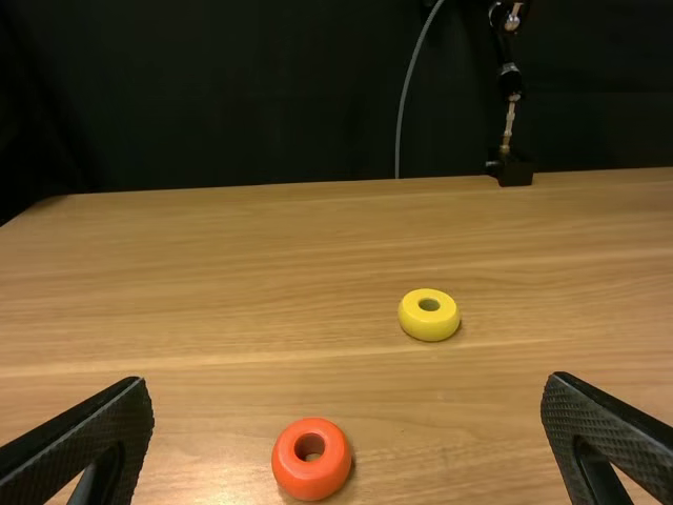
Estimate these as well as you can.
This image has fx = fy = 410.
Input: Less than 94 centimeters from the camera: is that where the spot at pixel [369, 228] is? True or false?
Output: true
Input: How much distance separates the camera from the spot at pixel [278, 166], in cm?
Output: approximately 70.4 centimeters
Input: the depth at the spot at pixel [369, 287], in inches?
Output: approximately 14.9 inches
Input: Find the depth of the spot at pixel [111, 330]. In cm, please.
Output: approximately 33.6 centimeters
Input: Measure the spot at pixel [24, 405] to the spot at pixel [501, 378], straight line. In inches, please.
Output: approximately 12.8 inches
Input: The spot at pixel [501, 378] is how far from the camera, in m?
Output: approximately 0.283 meters
